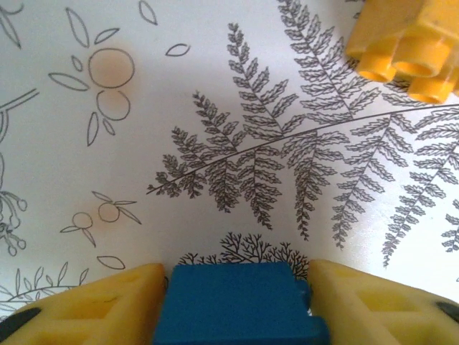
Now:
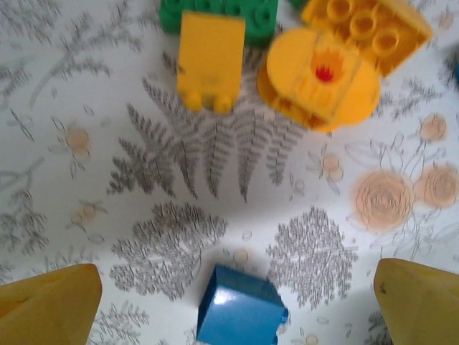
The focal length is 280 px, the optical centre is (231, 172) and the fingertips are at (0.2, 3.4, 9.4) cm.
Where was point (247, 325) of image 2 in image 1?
out of view
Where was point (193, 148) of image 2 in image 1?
[333, 150]
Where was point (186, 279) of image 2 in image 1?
out of view
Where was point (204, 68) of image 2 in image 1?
out of view
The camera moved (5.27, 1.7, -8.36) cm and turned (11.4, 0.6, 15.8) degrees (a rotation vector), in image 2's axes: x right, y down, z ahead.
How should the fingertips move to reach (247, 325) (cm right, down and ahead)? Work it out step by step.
Match in image 1: out of view, so can't triangulate
Estimated depth ≈ 14.5 cm
Right of the camera = (x - centre x) × depth / focal length = (247 - 231) × 14.5 / 280 = 0.8 cm
Down from the camera = (y - centre y) × depth / focal length = (325 - 172) × 14.5 / 280 = 7.9 cm
From the fingertips = (right, down, depth) - fingertips = (0.8, 7.9, 14.5) - (0.2, 3.4, 9.4) = (0.6, 4.5, 5.1) cm
Would closing now pinch that exact spot? no
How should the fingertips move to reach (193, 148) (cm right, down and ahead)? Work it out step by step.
Match in image 1: (333, 150)
Lens distortion: small
Corrected for the turn = (333, 150) rotated by (-11.4, -0.6, -15.8) degrees = (327, 179)
Shift in x = 327 - 193 = 134 px
Pixels from centre = 327 - 231 = 96 px
Depth = (focal length × move right - pixels from centre × move ahead) / shift = (280 × 5.27 - 96 × (-8.36)) / 134 = (1475.6 - (-802.56)) / 134 = 2278.16 / 134 = 17.0 cm
Right of the camera = (x - centre x) × depth / focal length = (193 - 231) × 17.0 / 280 = -2.3 cm
Down from the camera = (y - centre y) × depth / focal length = (148 - 172) × 17.0 / 280 = -1.5 cm
From the fingertips = (right, down, depth) - fingertips = (-2.3, -1.5, 17.0) - (0.2, 3.4, 9.4) = (-2.5, -4.9, 7.6) cm
Would closing now pinch that exact spot? no
